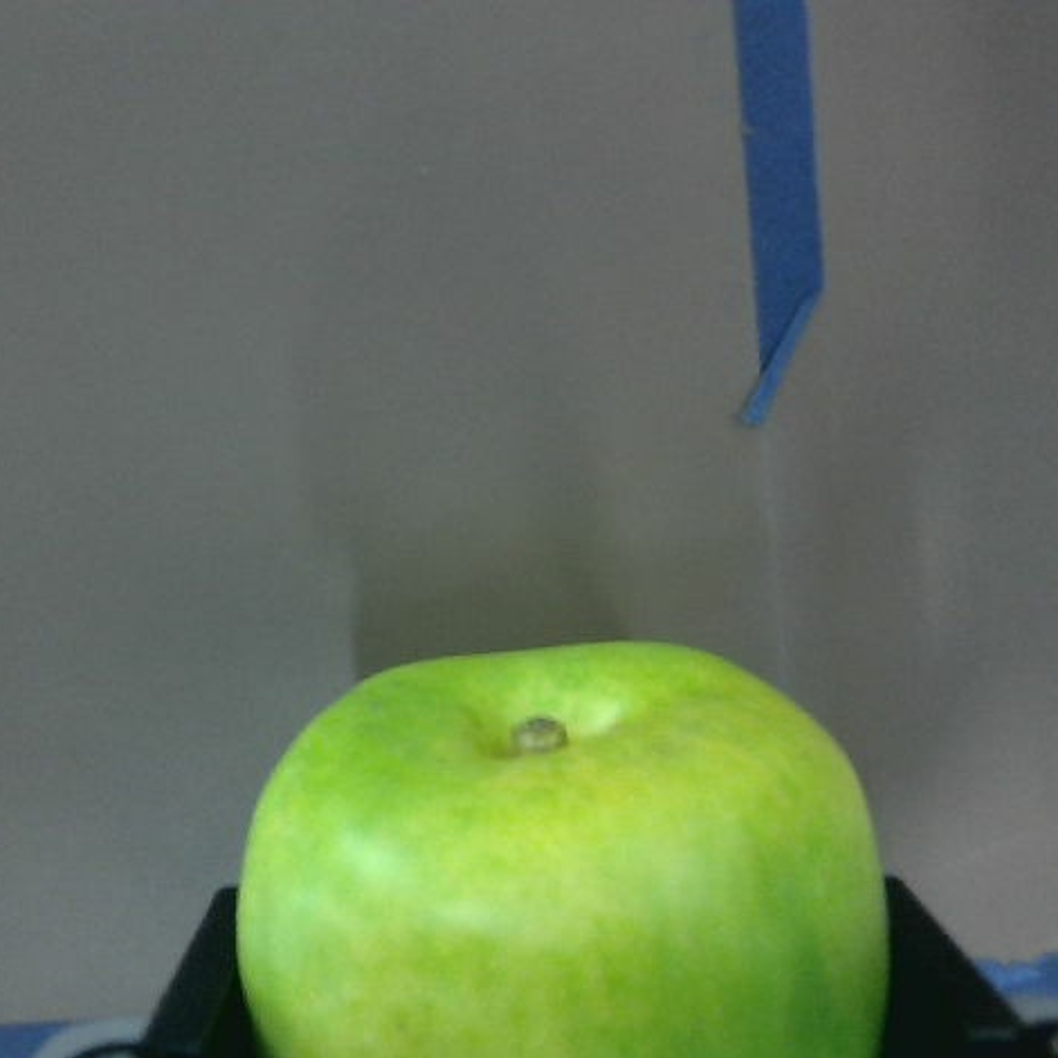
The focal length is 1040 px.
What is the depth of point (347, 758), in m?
0.14
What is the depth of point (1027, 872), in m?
0.17
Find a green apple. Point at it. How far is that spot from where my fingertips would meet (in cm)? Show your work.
Where the fingertips would meet: pixel (553, 918), depth: about 16.0 cm
Green apple: pixel (578, 859), depth: about 11.9 cm
Forward = object depth - fingertip depth = 11.9 - 16.0 = -4.1 cm
Right of the fingertips: about 0.0 cm
Down from the fingertips: about -2.2 cm
Straight-line distance = sqrt(forward^2 + right^2 + down^2) = sqrt((-4.1)^2 + 0.0^2 + (-2.2)^2) = 4.7 cm
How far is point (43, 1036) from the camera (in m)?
0.20
